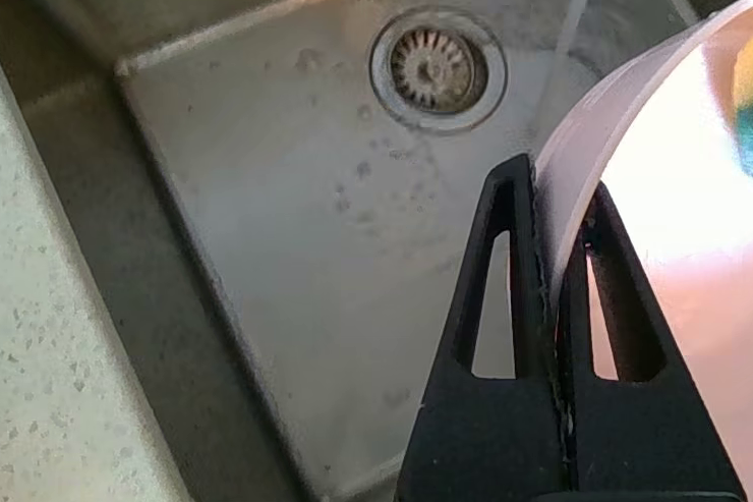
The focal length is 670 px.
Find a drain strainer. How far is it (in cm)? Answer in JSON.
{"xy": [437, 56], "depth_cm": 54.6}
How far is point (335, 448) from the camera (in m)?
0.460
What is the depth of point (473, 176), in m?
0.531
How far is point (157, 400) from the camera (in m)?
0.293
